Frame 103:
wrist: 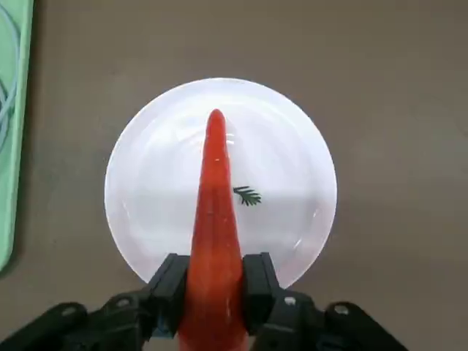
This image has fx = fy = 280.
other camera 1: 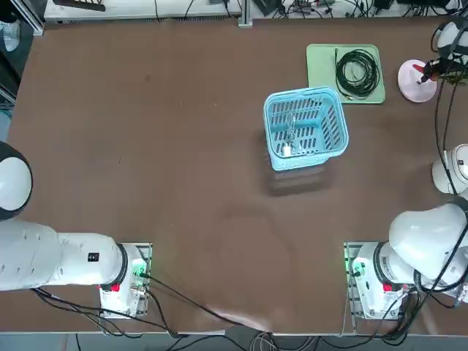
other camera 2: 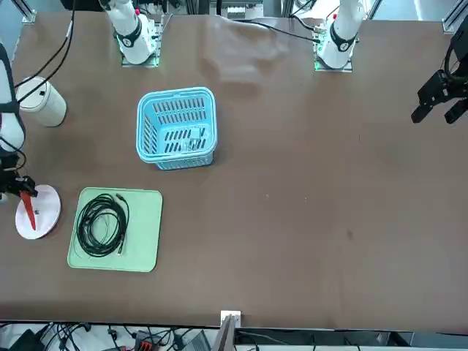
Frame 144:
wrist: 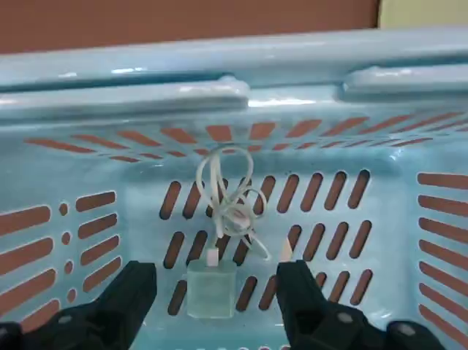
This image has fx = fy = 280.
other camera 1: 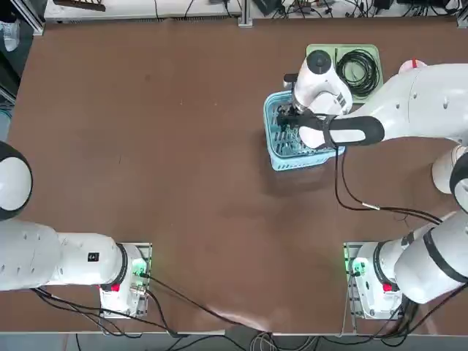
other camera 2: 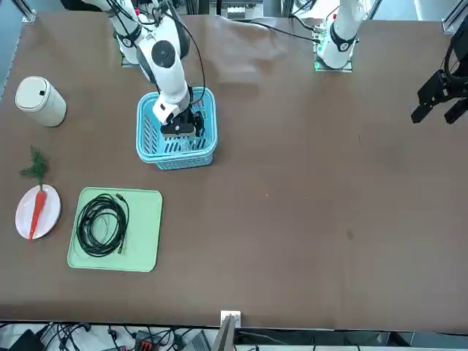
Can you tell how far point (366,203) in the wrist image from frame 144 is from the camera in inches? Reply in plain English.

Point (366,203) in the wrist image from frame 144 appears at a camera distance of 10.3 inches.

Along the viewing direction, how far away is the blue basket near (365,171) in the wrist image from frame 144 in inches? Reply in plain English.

The distance between the lens and the blue basket near (365,171) in the wrist image from frame 144 is 10.3 inches.

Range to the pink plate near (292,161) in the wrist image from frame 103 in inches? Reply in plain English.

From the lens, the pink plate near (292,161) in the wrist image from frame 103 is about 9.3 inches away.

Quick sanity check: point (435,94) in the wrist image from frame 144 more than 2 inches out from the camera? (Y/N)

Y

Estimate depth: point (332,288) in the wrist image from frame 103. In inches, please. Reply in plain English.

The z-distance from the camera to point (332,288) in the wrist image from frame 103 is 9.8 inches.

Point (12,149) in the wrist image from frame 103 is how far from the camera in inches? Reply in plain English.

Point (12,149) in the wrist image from frame 103 sits 8.6 inches from the camera.

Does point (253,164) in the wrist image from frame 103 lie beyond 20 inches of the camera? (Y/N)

N

